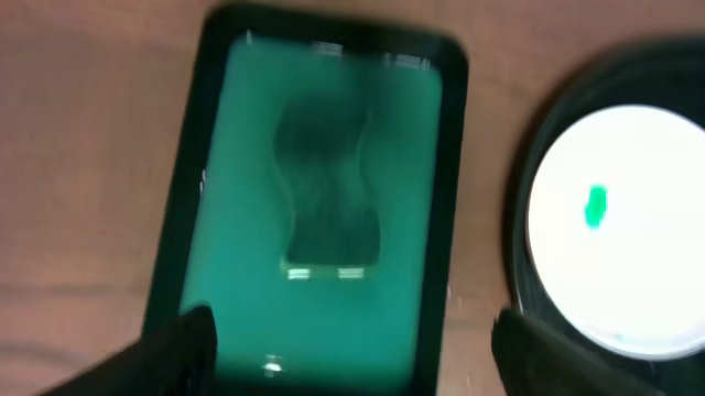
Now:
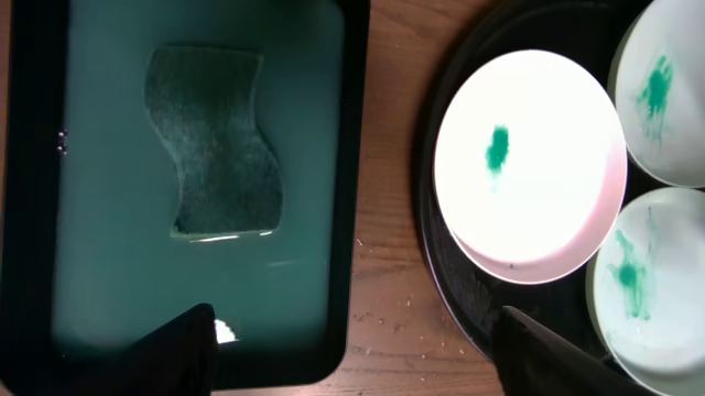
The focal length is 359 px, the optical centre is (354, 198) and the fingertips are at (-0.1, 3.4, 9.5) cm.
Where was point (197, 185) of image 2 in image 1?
[306, 223]
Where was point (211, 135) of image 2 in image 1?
[323, 178]
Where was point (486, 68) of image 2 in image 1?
[584, 122]
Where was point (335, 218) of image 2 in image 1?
[428, 262]
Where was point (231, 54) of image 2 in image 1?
[345, 109]
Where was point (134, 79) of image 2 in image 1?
[266, 129]
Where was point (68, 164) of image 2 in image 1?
[206, 199]
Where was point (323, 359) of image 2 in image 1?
out of view
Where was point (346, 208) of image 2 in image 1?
[440, 253]
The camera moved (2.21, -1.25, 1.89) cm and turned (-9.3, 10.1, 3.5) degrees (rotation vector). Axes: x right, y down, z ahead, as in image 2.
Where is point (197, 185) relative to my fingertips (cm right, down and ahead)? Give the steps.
In image 1: (306, 223)
Lens distortion: small
Corrected for the turn = (306, 223) rotated by (9.3, -10.1, -3.5) degrees = (239, 169)
Shift in x = 239 - 197 = 42 px
Pixels from centre = 239 - 354 = -115 px
Depth = (focal length × move right - pixels from centre × move ahead) / shift = (359 × 2.21 - (-115) × 1.89) / 42 = (793.39 - (-217.35)) / 42 = 1010.74 / 42 = 24.1 cm
Right of the camera = (x - centre x) × depth / focal length = (197 - 354) × 24.1 / 359 = -10.5 cm
Down from the camera = (y - centre y) × depth / focal length = (185 - 198) × 24.1 / 359 = -0.9 cm
Offset = (right, down, depth) - fingertips = (-10.5, -0.9, 24.1) - (-0.1, 3.4, 9.5) = (-10.4, -4.3, 14.6) cm
Would the fingertips close on that exact spot? no
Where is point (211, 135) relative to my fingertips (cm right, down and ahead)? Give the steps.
In image 1: (323, 178)
Lens distortion: small
Corrected for the turn = (323, 178) rotated by (9.3, -10.1, -3.5) degrees = (253, 121)
Shift in x = 253 - 211 = 42 px
Pixels from centre = 253 - 354 = -101 px
Depth = (focal length × move right - pixels from centre × move ahead) / shift = (359 × 2.21 - (-101) × 1.89) / 42 = (793.39 - (-190.89)) / 42 = 984.28 / 42 = 23.4 cm
Right of the camera = (x - centre x) × depth / focal length = (211 - 354) × 23.4 / 359 = -9.3 cm
Down from the camera = (y - centre y) × depth / focal length = (135 - 198) × 23.4 / 359 = -4.1 cm
Offset = (right, down, depth) - fingertips = (-9.3, -4.1, 23.4) - (-0.1, 3.4, 9.5) = (-9.2, -7.5, 13.9) cm
Would the fingertips close on that exact spot? no
